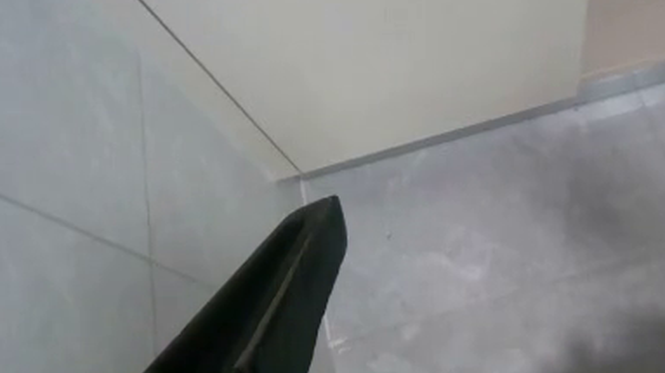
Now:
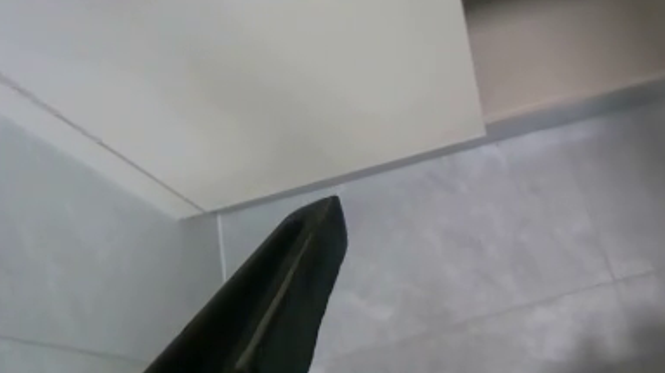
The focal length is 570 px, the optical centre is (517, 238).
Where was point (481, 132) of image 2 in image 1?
[573, 93]
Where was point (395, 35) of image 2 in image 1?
out of view
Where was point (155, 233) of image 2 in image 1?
[261, 189]
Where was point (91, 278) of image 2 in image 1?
[221, 225]
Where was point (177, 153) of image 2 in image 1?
[296, 104]
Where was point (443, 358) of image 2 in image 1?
[536, 316]
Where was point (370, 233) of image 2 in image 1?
[456, 195]
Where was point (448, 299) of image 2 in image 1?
[538, 259]
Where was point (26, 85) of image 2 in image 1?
[182, 25]
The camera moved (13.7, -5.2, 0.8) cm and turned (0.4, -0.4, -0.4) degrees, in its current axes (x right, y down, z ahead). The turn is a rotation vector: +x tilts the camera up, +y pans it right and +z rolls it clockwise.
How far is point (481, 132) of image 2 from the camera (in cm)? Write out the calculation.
In image 1: (573, 93)
Lens distortion: small
With the camera's turn undone = (573, 93) rotated by (-0.4, 0.4, 0.4) degrees = (578, 98)
Disparity in x = 578 - 481 = 97 px
Pixels from centre = 578 - 517 = 61 px
Depth = (focal length × move right - pixels from centre × move ahead) / disparity = (570 × 13.7 - 61 × 0.8) / 97 = (7809 - 48.8) / 97 = 7760.2 / 97 = 80.0 cm
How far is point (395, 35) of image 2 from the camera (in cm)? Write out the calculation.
In image 1: out of view, so can't triangulate
Depth by eye ≈ 56.5 cm
